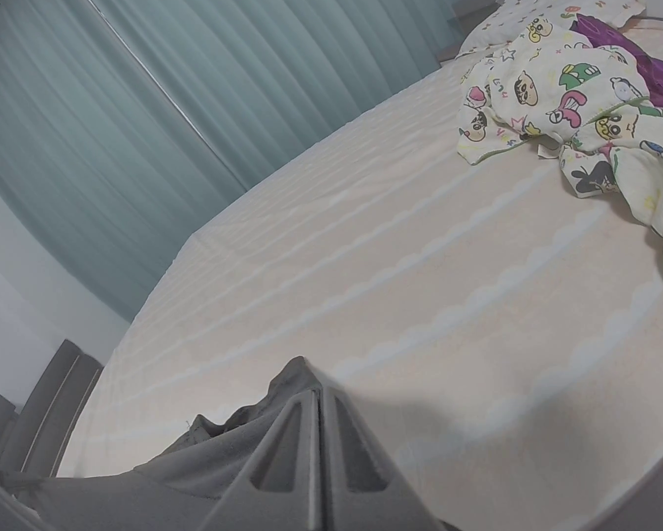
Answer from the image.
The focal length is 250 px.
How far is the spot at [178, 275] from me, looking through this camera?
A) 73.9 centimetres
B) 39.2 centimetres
A
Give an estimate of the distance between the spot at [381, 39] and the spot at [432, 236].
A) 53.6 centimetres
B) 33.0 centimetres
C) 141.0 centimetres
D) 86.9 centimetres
C
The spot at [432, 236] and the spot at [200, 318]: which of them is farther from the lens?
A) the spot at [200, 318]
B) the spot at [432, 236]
A
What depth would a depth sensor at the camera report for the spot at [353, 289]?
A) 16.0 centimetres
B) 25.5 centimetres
B
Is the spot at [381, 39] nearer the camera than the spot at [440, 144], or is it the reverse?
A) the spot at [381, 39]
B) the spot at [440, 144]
B
